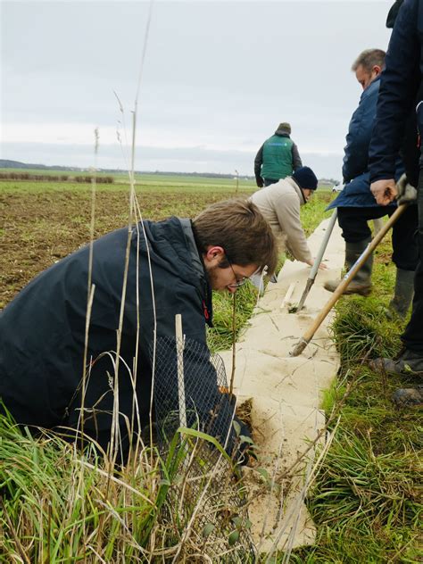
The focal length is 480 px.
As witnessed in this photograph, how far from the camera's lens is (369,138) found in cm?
383

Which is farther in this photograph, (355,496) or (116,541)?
(355,496)

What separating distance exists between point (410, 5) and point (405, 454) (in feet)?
7.47

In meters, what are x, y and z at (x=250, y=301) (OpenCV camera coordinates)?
(0.38, 0.19, 4.70)

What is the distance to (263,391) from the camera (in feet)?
9.18

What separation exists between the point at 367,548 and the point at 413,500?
1.00ft

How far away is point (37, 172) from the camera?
55.4 metres

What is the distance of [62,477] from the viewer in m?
1.47

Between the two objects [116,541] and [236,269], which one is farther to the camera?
[236,269]

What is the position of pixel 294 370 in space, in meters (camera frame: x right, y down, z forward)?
(0.52, 0.56, 3.02)

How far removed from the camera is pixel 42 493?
4.45ft

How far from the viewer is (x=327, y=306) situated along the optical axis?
9.82 ft

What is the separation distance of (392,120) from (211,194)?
104ft

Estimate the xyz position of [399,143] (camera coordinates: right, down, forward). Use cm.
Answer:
(116, -86, 297)

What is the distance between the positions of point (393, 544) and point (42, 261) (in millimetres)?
7311

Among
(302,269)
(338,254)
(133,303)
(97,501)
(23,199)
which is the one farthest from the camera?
(23,199)

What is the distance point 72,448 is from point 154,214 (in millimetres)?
15851

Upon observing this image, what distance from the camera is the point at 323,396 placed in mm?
2695

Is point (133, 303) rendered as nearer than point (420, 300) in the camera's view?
Yes

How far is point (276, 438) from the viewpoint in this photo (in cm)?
229

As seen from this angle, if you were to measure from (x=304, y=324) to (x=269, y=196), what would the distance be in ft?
5.99

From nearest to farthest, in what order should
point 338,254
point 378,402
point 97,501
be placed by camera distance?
point 97,501, point 378,402, point 338,254

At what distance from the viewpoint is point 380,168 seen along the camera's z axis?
298 cm
